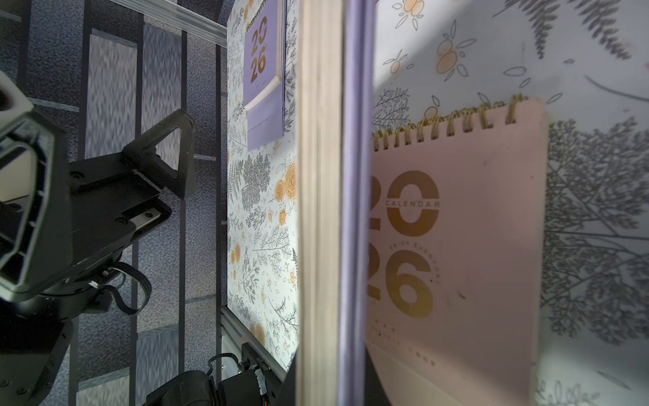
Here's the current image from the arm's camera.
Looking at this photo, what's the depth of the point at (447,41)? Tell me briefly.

14.8cm.

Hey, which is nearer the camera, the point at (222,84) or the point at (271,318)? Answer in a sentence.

The closer one is the point at (271,318).

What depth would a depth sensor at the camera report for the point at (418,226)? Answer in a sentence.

It's about 13.2cm away.

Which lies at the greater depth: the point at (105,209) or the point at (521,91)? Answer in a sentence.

The point at (105,209) is farther.

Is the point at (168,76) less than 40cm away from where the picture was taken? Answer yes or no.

no

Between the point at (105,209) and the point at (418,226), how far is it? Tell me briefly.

Best guess: 22.1cm.

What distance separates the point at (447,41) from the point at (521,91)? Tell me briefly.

5.8cm or so.

